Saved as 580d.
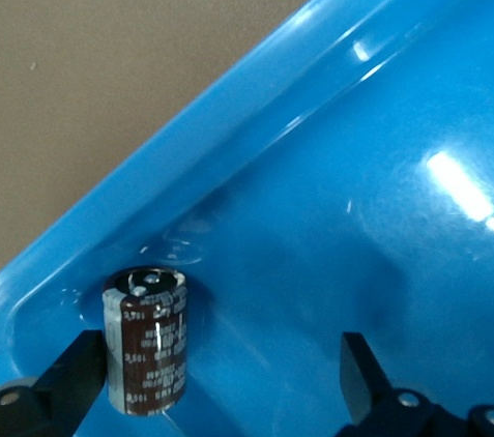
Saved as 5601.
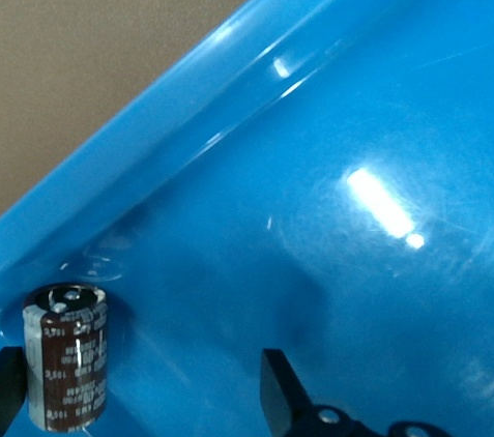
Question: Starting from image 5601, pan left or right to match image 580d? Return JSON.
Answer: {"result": "left"}

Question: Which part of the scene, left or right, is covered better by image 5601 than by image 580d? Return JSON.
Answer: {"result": "right"}

